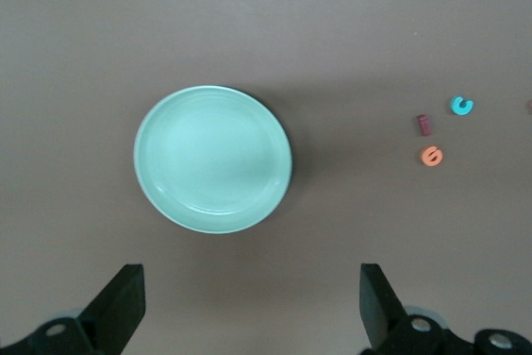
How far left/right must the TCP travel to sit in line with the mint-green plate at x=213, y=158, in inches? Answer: Left by 2.9 in.
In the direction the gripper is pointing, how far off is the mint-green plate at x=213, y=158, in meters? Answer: Around 0.317 m.
